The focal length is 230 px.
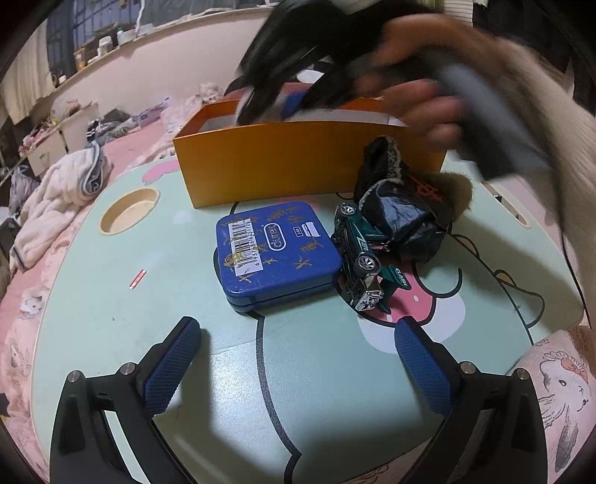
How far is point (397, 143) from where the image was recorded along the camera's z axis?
0.160m

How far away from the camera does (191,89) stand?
3.214 feet

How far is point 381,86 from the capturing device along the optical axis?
0.317 ft

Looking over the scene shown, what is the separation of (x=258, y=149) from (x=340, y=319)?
12.8cm

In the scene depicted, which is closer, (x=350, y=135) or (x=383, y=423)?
(x=383, y=423)

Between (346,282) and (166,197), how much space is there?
0.631 feet

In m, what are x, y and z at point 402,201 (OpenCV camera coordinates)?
(0.063, -0.031, 0.126)

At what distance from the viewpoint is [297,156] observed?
6.34 inches

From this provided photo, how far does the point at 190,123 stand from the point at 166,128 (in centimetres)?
92.3

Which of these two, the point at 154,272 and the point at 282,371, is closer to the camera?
the point at 282,371

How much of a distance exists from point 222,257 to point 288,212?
1.98 inches

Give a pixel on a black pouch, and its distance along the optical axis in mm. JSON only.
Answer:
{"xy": [402, 220], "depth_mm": 121}

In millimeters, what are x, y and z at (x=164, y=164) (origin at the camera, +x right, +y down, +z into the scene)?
(-183, -122, 258)

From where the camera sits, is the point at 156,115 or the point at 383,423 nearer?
the point at 383,423

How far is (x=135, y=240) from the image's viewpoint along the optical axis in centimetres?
16.0

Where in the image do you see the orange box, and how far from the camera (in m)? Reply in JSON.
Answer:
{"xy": [279, 164], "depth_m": 0.165}

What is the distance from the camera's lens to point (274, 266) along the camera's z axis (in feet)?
0.380

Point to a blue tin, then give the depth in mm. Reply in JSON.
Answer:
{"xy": [278, 253], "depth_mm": 121}

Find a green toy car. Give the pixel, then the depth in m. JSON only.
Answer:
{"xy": [360, 253], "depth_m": 0.111}

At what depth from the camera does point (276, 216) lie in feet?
0.459

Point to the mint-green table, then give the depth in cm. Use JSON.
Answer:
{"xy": [112, 298], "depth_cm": 12.1}

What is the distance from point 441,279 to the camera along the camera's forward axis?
13.4cm
